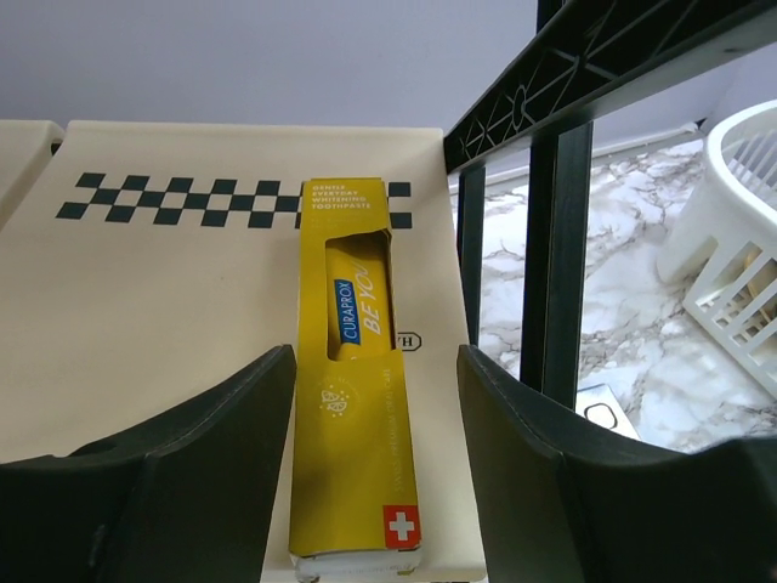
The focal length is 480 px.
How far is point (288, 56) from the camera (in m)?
0.420
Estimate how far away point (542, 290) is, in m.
0.159
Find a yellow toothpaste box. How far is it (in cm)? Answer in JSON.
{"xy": [355, 527], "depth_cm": 12.9}
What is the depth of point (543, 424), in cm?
8.3
